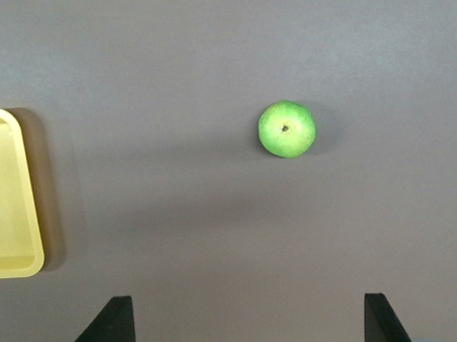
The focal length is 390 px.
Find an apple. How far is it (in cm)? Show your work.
Location: (287, 124)
Edges: (258, 129), (315, 129)
Span in pixels = 315 - 258 = 57 px
True span ≈ 7.4 cm
Distance = focal length · true span / span in pixels = 390 · 7.4 / 57 = 50.6 cm
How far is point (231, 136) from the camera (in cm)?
58.0
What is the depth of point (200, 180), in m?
0.593
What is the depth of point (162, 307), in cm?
63.1
